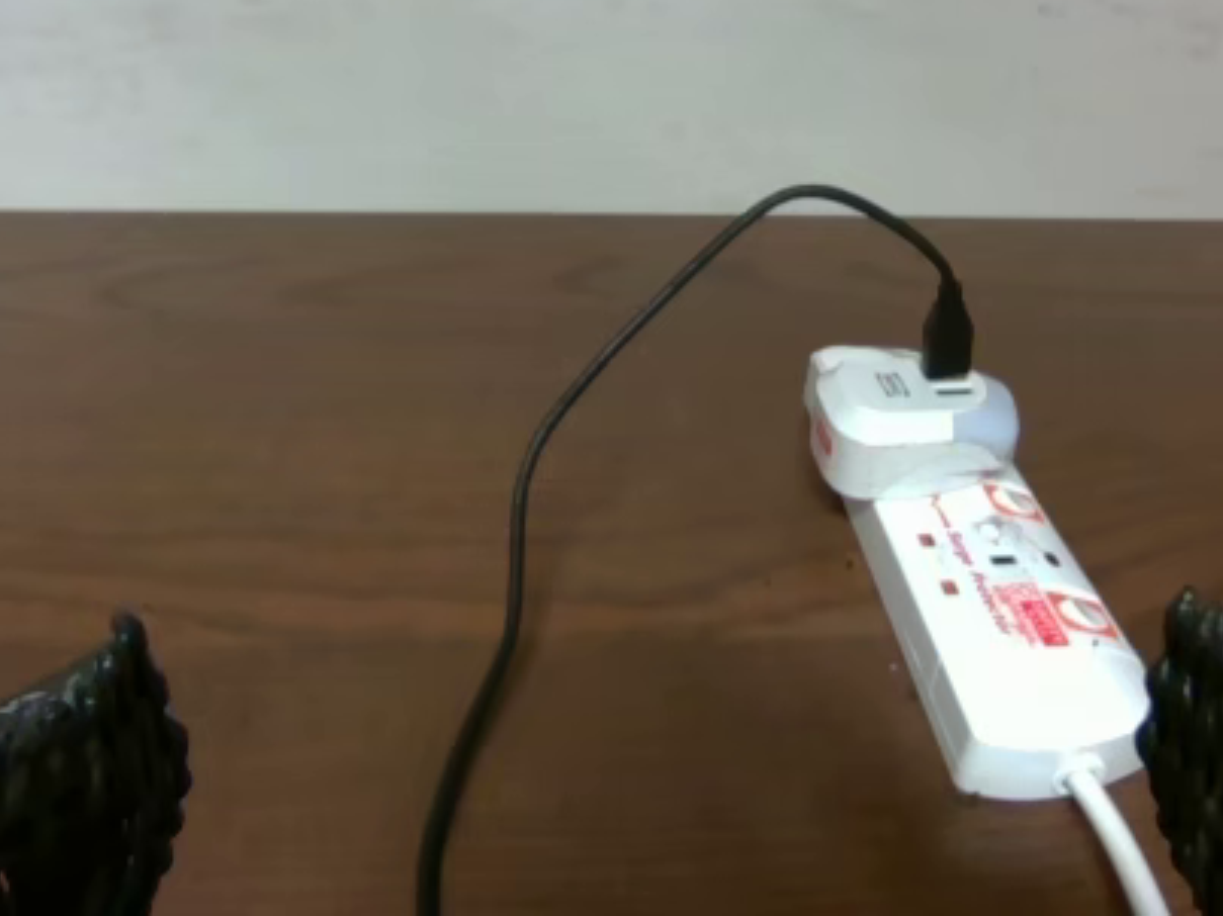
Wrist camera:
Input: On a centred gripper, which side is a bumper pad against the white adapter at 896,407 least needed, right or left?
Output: Left
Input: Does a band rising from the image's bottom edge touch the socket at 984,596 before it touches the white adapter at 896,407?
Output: Yes
